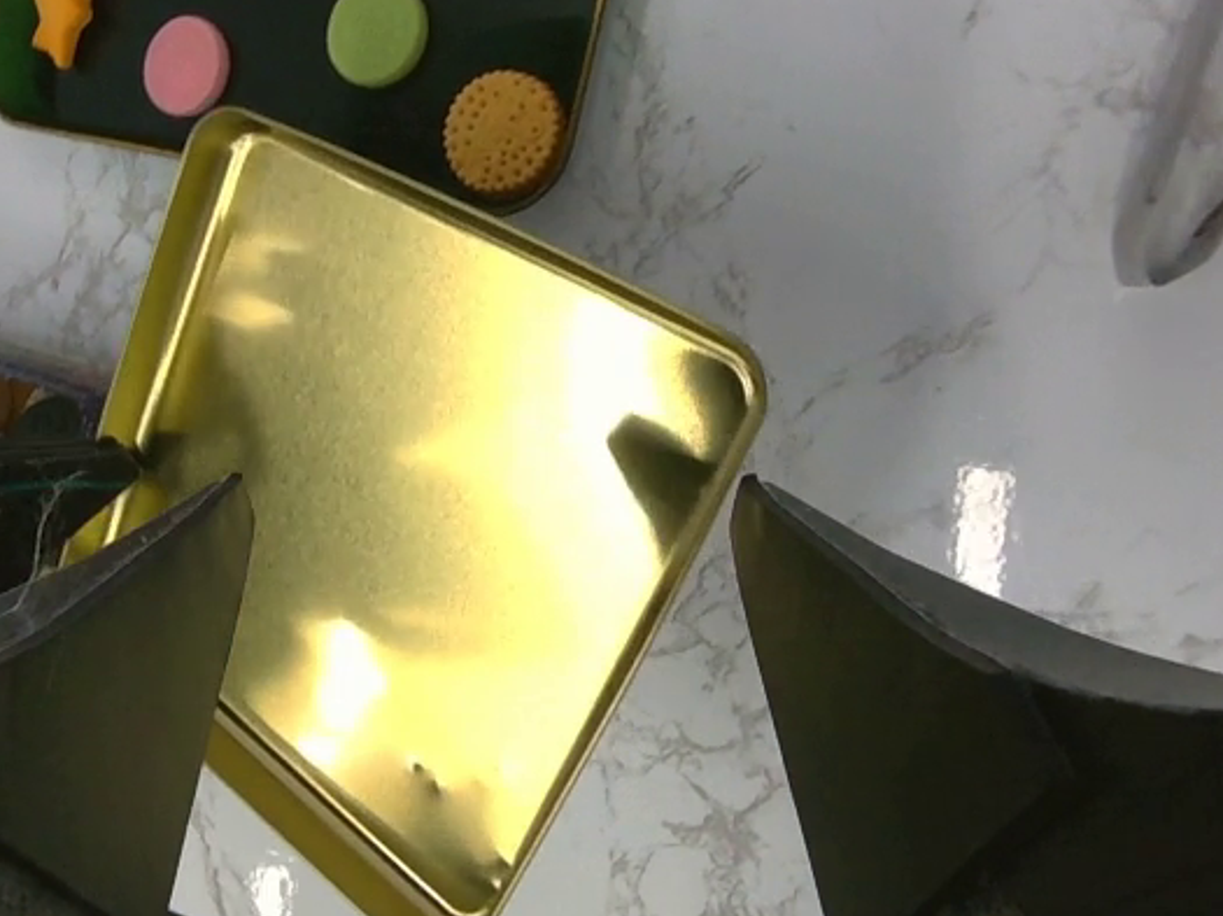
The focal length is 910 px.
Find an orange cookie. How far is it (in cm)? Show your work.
Position in the image: (506, 120)
Edges: (483, 193), (523, 74)
Size in pixels = √((523 - 483)² + (193 - 74)²) = 126 px
Real size ≈ 4.6 cm
Distance from the camera = focal length × real size / size in pixels = 910 × 4.6 / 126 = 33.2 cm
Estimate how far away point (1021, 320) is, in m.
0.288
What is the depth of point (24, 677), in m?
0.079
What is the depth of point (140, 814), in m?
0.105
